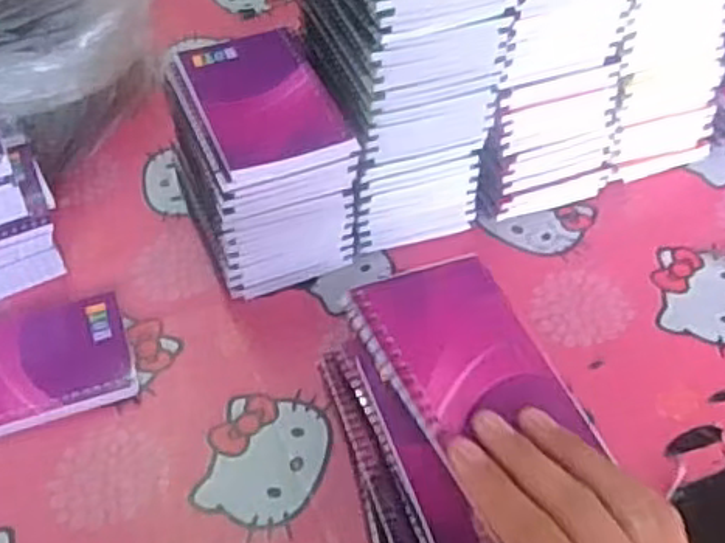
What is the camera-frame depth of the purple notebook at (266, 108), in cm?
55.9
